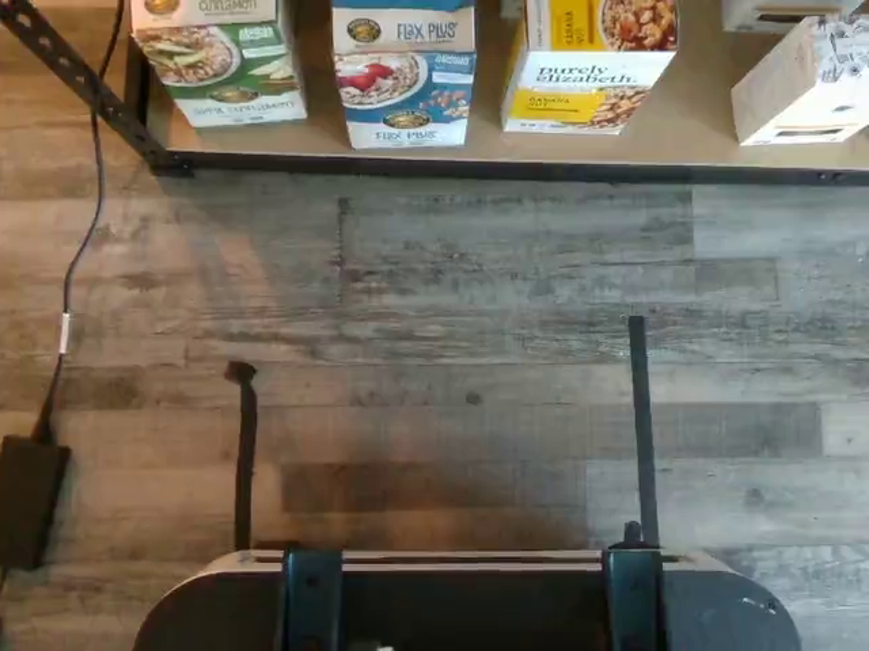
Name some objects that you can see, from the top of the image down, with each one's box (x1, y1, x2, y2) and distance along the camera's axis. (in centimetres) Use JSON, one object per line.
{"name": "yellow white granola box", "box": [501, 0, 678, 134], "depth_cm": 73.7}
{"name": "blue cereal box", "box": [333, 0, 477, 149], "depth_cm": 73.4}
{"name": "green oatmeal box", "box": [132, 0, 307, 127], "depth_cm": 75.1}
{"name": "metal shelf", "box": [0, 0, 869, 184], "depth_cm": 91.9}
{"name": "white box", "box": [732, 16, 869, 145], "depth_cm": 76.1}
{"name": "black power adapter", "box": [0, 435, 71, 570], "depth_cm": 92.4}

